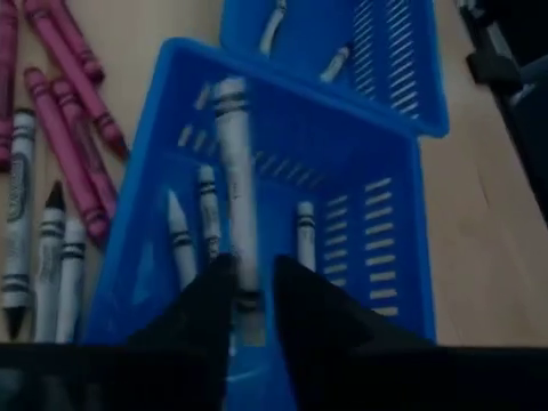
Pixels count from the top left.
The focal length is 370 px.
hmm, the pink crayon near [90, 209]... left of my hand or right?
From what I can see, left.
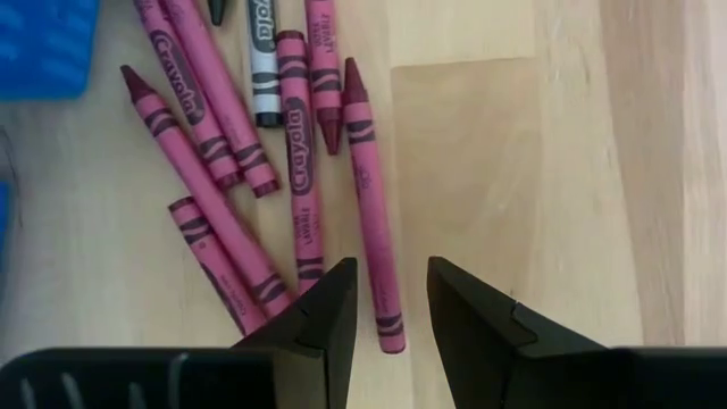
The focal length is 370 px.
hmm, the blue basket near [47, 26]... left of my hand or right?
From what I can see, left.
